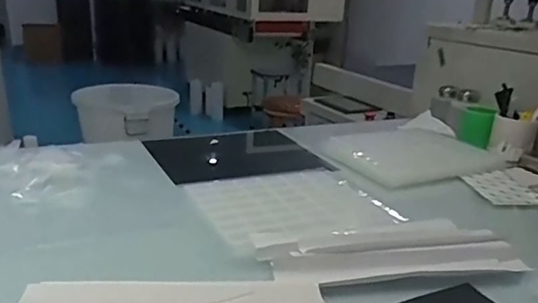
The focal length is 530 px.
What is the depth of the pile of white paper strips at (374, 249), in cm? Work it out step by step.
Edge pixels: (264, 259), (507, 241)
True size: about 31.8 cm
Apparent size = sqrt((507 - 264)^2 + (259 - 241)^2) = 244 px
Distance from the camera = focal length * true size / apparent size = 530 * 31.8 / 244 = 69.1 cm
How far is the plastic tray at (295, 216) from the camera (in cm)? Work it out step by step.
Edge pixels: (183, 186), (406, 219)
True size: about 35.3 cm
Apparent size = sqrt((406 - 183)^2 + (219 - 186)^2) = 225 px
Distance from the camera = focal length * true size / apparent size = 530 * 35.3 / 225 = 83.2 cm
